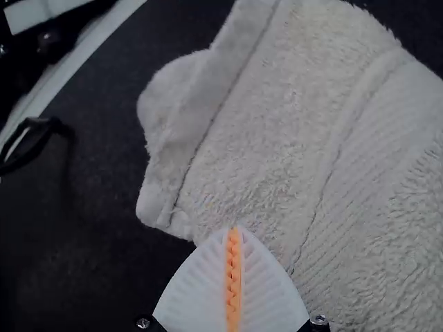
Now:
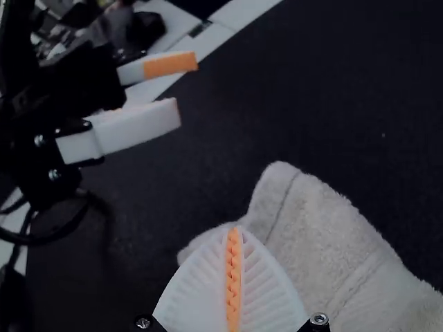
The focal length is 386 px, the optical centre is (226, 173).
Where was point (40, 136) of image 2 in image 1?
out of view
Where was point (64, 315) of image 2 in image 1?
[26, 252]
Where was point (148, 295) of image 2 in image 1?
[106, 207]
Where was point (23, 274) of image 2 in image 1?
out of view
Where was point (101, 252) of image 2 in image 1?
[62, 174]
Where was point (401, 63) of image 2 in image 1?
out of view
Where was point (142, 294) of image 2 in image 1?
[101, 208]
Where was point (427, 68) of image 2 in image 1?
out of view
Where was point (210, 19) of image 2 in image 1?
out of view
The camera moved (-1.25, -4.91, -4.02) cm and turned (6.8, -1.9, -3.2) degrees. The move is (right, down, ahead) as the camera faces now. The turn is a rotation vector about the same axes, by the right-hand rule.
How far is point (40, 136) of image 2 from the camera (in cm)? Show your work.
Match in image 1: out of view, so can't triangulate
Depth by eye ≈ 16.6 cm
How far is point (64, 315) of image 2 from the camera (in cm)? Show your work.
Match in image 1: (26, 252)
Lens distortion: too large to triangulate
Depth by eye ≈ 34.3 cm
